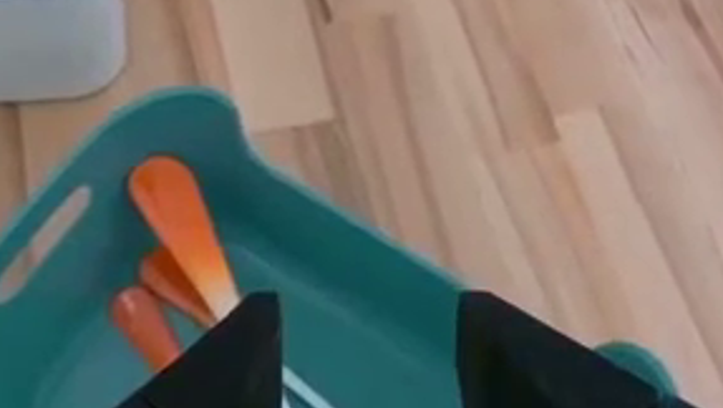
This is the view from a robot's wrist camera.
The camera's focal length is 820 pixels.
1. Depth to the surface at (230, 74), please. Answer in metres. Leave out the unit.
0.361
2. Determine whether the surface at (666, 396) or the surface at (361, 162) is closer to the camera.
surface at (666, 396)
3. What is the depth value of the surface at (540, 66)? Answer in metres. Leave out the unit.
0.384
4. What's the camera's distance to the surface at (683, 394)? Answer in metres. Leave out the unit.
0.329
